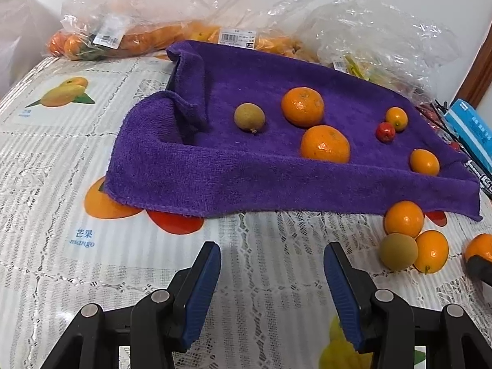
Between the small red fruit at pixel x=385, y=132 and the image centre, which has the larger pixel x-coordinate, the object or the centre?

The object

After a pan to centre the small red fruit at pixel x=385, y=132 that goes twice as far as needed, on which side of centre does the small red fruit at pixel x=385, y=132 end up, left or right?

Left

